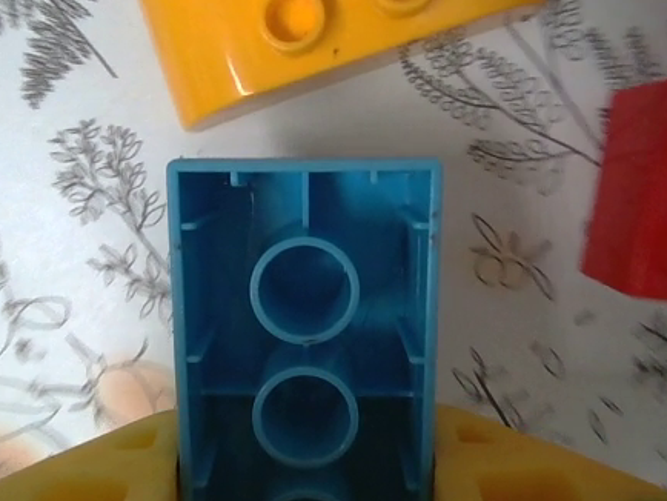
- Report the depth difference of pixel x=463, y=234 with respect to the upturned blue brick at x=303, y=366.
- 3 centimetres.
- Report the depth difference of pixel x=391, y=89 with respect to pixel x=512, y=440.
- 2 centimetres.
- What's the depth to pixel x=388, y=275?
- 9 centimetres.
